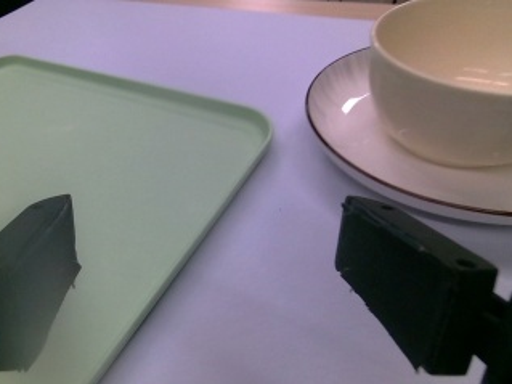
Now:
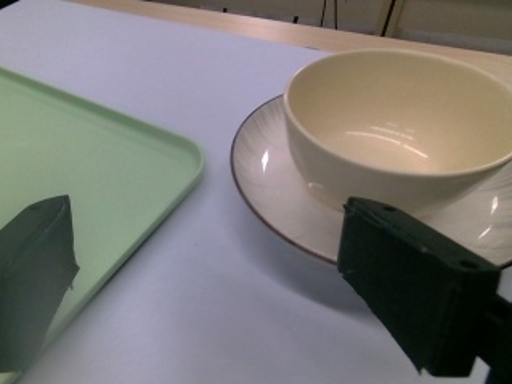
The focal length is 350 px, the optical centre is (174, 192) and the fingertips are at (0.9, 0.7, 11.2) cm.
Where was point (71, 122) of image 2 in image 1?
[116, 104]
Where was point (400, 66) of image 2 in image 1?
[492, 5]
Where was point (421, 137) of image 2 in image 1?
out of view
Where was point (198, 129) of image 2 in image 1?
[255, 101]
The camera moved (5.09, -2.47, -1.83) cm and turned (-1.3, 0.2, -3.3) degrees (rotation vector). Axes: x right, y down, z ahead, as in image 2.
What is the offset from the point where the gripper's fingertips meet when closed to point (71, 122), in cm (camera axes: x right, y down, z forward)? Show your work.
In image 1: (116, 104)
Lens distortion: small
With the camera's turn undone = (116, 104) rotated by (1.3, -0.2, 3.3) degrees = (120, 92)
Disparity in x = 120 − 71 = 49 px
Pixels from centre = 120 − 174 = -54 px
Depth = (focal length × move right − pixels from centre × move ahead) ÷ disparity = (350 × 5.09 − (-54) × (-1.83)) ÷ 49 = (1781.5 − 98.82) ÷ 49 = 1682.68 ÷ 49 = 34.3 cm
Right of the camera = (x − centre x) × depth ÷ focal length = (71 − 174) × 34.3 ÷ 350 = -10.1 cm
Down from the camera = (y − centre y) × depth ÷ focal length = (122 − 192) × 34.3 ÷ 350 = -6.9 cm
From the fingertips = (right, down, depth) − fingertips = (-10.1, -6.9, 34.3) − (0.9, 0.7, 11.2) = (-11.0, -7.6, 23.1) cm
If I closed now, would that point be between the fingertips? no
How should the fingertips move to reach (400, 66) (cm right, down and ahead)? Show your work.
In image 1: (492, 5)
Lens distortion: small
With the camera's turn undone = (492, 5) rotated by (1.3, -0.2, 3.3) degrees = (504, 14)
Disparity in x = 504 − 400 = 104 px
Pixels from centre = 504 − 174 = 330 px
Depth = (focal length × move right − pixels from centre × move ahead) ÷ disparity = (350 × 5.09 − 330 × (-1.83)) ÷ 104 = (1781.5 − (-603.9)) ÷ 104 = 2385.4 ÷ 104 = 22.9 cm
Right of the camera ≈ 15.0 cm
Down from the camera ≈ -8.3 cm
From the fingertips = (right, down, depth) − fingertips = (15.0, -8.3, 22.9) − (0.9, 0.7, 11.2) = (14.1, -9.0, 11.7) cm
If I closed now, would that point be between the fingertips? no
